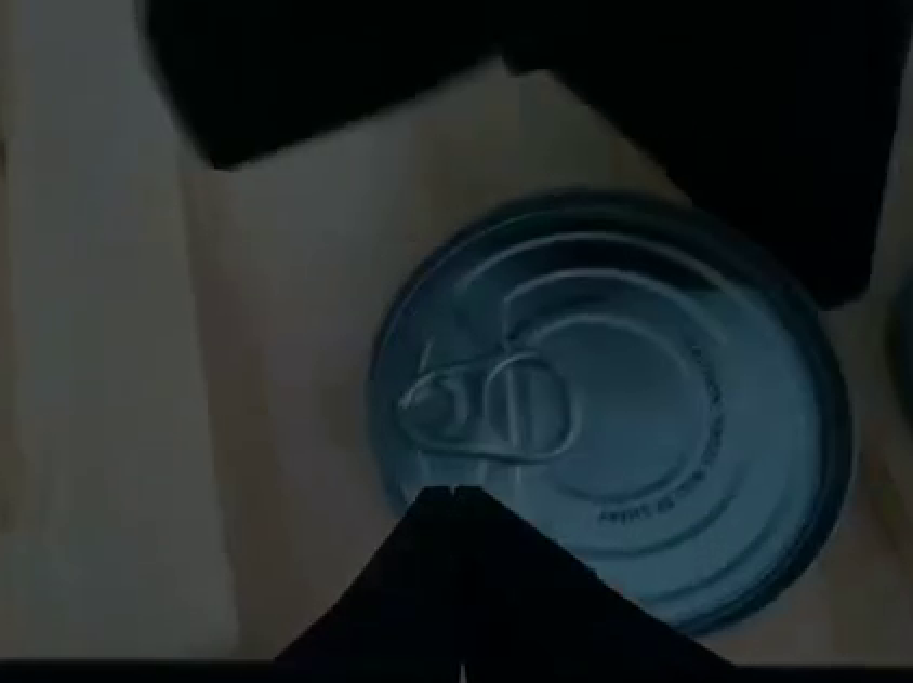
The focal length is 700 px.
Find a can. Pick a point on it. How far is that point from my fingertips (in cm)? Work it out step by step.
Where the fingertips would meet: pixel (453, 511), depth ≈ 10.9 cm
Can: pixel (609, 385), depth ≈ 14.4 cm
Forward = object depth − fingertip depth = 14.4 − 10.9 = 3.5 cm
Right of the fingertips ≈ 3.5 cm
Down from the fingertips ≈ -2.0 cm
Distance = √(forward² + right² + down²) = √(3.5² + 3.5² + (-2.0)²) = 5.3 cm
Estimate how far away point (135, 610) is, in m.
0.147
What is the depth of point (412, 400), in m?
0.149
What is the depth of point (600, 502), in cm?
14.1
